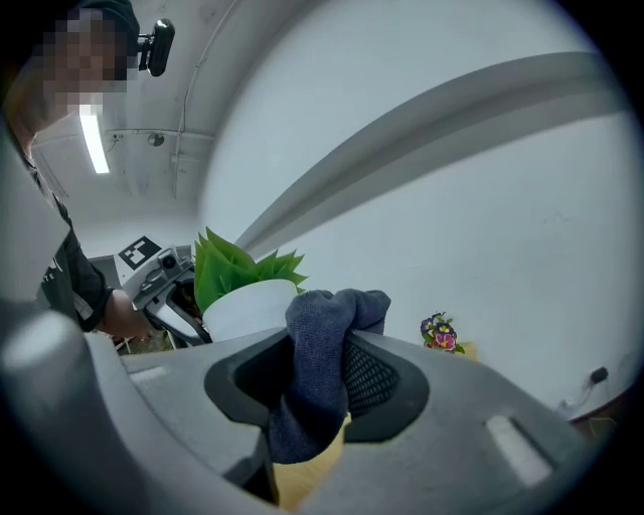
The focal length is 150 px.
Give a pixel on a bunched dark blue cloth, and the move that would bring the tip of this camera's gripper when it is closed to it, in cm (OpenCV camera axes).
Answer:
(328, 310), offset (1.2, -1.8, -1.6)

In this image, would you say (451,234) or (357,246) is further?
(357,246)

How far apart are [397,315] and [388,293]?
95 millimetres

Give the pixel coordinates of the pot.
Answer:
(249, 306)

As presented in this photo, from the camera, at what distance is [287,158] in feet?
1.868

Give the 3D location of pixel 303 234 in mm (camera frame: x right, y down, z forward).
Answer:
(-89, -100, 782)

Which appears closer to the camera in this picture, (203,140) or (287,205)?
(287,205)

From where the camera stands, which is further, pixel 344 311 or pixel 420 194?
pixel 420 194

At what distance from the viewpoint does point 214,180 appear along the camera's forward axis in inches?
52.57

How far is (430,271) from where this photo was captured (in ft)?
1.420

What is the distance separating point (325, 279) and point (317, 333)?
0.650 meters

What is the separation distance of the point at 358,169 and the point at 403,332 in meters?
0.659

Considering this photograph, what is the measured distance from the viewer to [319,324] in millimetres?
87

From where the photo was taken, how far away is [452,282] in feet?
1.274

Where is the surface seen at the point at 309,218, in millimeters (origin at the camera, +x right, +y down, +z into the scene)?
(-55, -175, 739)

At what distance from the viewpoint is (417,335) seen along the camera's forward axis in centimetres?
47.7

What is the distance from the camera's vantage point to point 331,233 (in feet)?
2.187

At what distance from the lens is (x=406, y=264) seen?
0.483m

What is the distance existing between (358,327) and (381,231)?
482 mm
